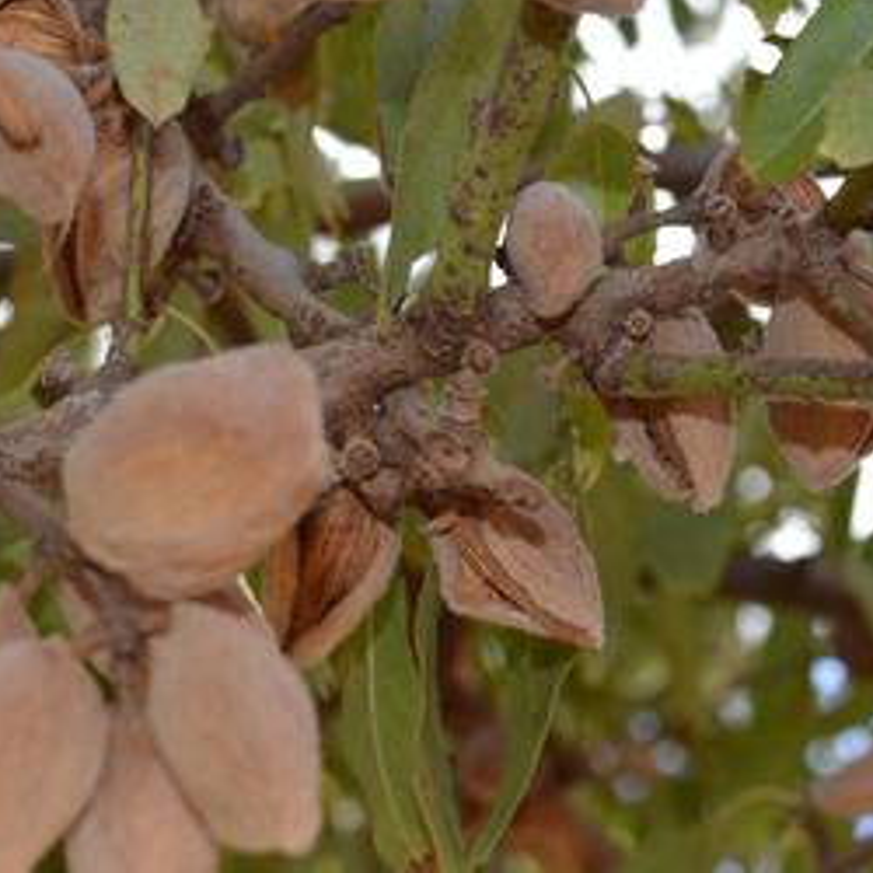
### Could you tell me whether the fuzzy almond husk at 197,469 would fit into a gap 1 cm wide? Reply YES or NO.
NO

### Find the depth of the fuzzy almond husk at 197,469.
Somewhere near 60.4 cm.

